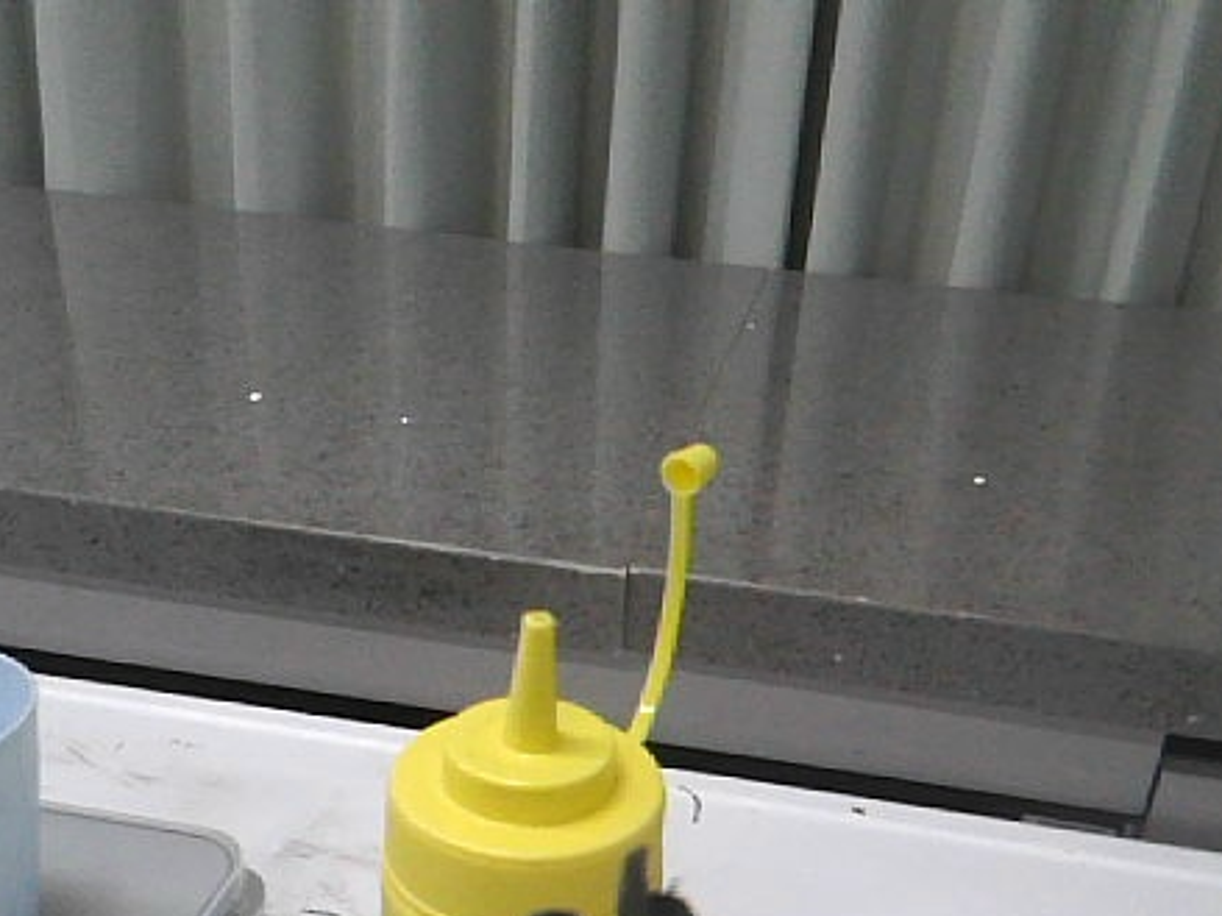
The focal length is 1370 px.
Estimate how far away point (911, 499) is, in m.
0.653
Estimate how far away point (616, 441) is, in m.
0.706
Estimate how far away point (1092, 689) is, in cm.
54.7
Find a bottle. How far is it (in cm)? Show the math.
Location: (524, 800)
Opposite edges: (393, 775), (664, 811)
Size in the image = sqrt((664 - 393)^2 + (811 - 775)^2) = 273 px
Actual size: about 5.9 cm
Distance from the camera = focal length * actual size / size in the image = 1370 * 5.9 / 273 = 29.6 cm
